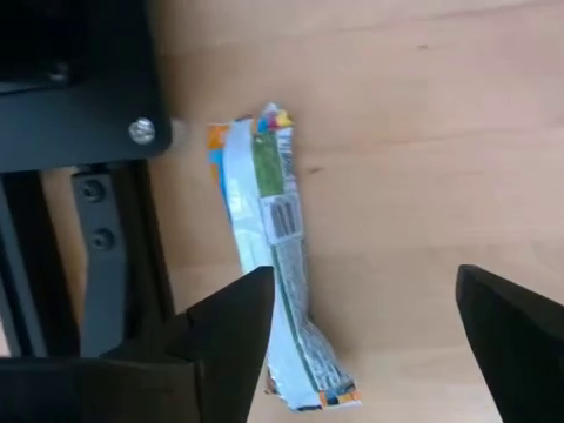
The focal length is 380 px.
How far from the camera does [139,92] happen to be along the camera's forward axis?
148mm

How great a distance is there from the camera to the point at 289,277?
15.8 centimetres

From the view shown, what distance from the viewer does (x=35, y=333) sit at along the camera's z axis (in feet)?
0.609

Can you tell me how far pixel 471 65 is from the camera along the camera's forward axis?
14.6 cm

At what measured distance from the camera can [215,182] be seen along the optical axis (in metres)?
0.176

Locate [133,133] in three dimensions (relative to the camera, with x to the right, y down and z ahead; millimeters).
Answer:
(-56, -30, 151)

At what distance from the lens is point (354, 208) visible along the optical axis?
16.7 cm

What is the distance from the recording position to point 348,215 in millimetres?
168

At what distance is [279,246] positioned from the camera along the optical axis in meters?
0.155

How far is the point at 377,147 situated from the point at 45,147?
13.4 centimetres

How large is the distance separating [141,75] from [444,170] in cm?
12.6

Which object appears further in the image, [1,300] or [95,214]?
[1,300]

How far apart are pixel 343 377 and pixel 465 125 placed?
12.1cm

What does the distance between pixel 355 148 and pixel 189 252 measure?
0.092 metres

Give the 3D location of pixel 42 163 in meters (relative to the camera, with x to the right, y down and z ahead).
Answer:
(-0.095, -0.019, 0.161)

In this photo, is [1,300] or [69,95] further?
[1,300]
